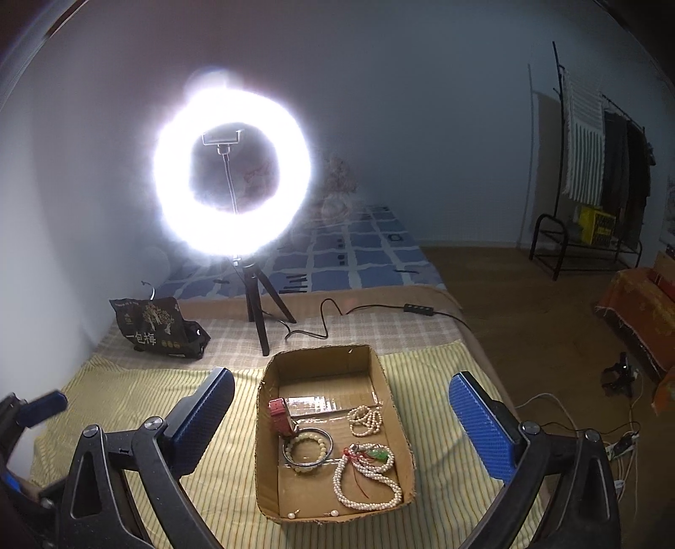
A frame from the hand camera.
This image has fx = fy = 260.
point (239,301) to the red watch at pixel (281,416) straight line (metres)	0.431
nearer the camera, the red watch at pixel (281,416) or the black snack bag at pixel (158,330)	red watch
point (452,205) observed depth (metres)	1.639
